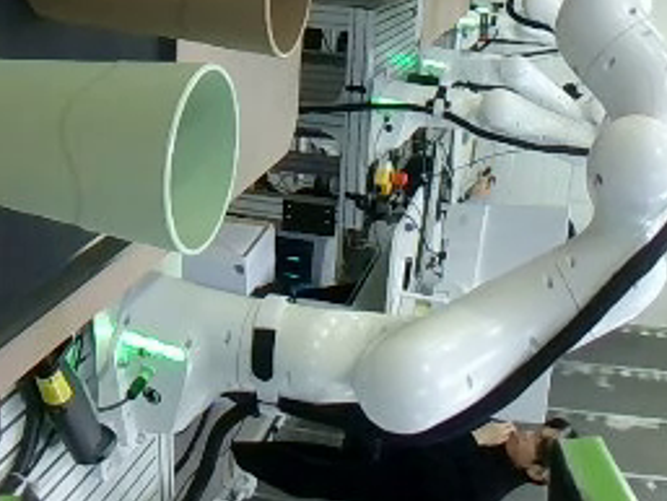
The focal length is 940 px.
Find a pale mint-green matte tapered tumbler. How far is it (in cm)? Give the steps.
Pixel: (102, 149)
Endpoints: (62, 221), (66, 60)
Size in pixels = sqrt((66 - 62)**2 + (221 - 60)**2) = 161 px
Physical size ~ 7.1 cm
Distance from the camera = focal length * physical size / size in pixels = 940 * 7.1 / 161 = 41.5 cm
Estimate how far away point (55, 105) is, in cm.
39.3
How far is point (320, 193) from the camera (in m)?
2.78
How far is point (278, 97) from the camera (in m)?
1.09
